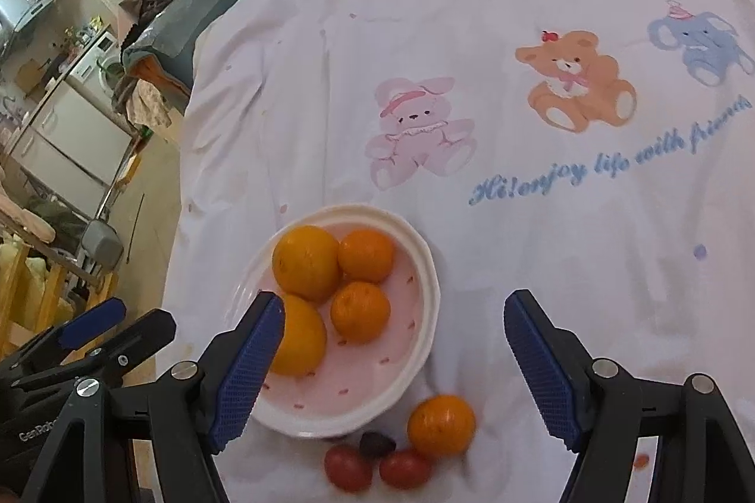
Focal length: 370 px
<question>Grasp planning: width of the smaller orange near 360,308?</question>
<answer>1.7in.</answer>
<question>Taking depth into account, what's the distance between the smaller orange near 360,308 and the cloth near 688,214?</question>
<answer>9.6in.</answer>
<question>What depth does the camera see the cloth near 688,214 at?</question>
<answer>7.7in.</answer>
